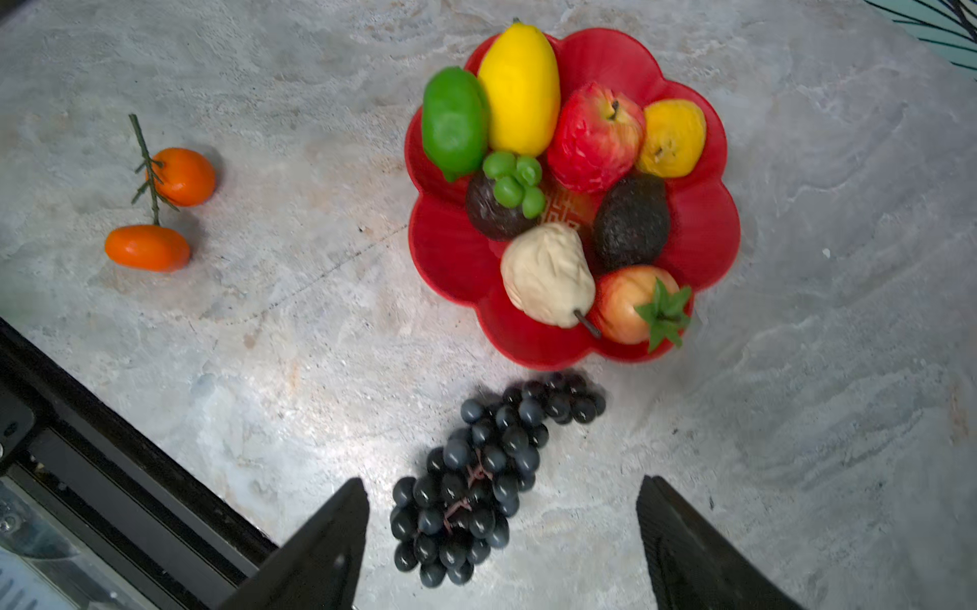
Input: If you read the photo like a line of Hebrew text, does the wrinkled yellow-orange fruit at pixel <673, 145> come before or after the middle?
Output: before
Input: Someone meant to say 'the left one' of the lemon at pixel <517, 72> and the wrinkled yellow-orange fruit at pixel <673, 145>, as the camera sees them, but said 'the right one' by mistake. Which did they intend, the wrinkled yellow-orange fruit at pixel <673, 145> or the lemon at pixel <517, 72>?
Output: the lemon
